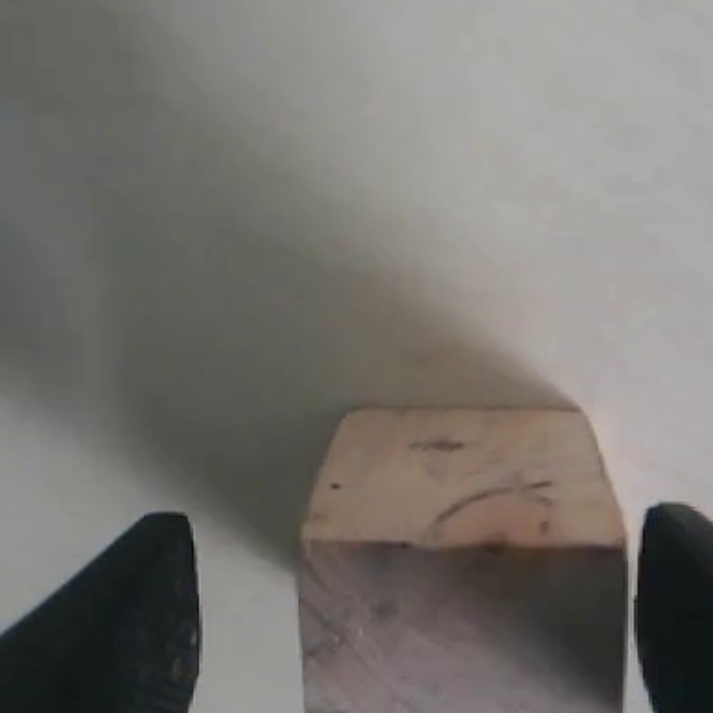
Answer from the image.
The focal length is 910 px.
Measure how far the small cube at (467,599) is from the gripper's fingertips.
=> 14 mm.
